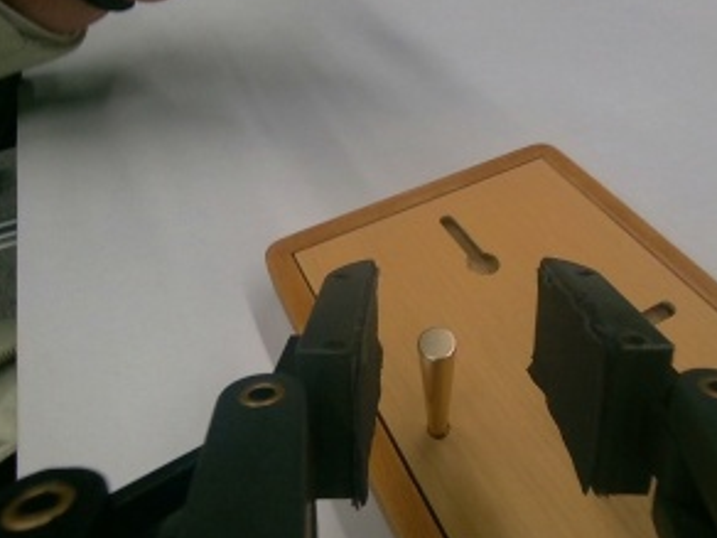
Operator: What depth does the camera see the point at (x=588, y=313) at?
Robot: ~78 mm
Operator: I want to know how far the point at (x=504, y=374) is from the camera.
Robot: ~159 mm
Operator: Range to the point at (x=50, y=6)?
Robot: ~264 mm
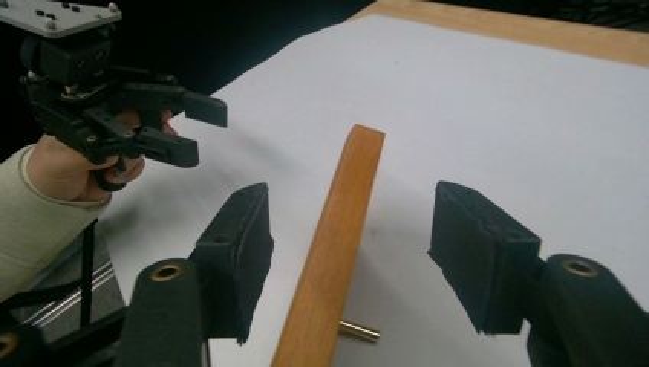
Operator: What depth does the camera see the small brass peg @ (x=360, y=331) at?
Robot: ~225 mm
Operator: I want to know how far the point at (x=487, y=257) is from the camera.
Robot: ~72 mm
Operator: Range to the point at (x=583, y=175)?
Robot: ~259 mm
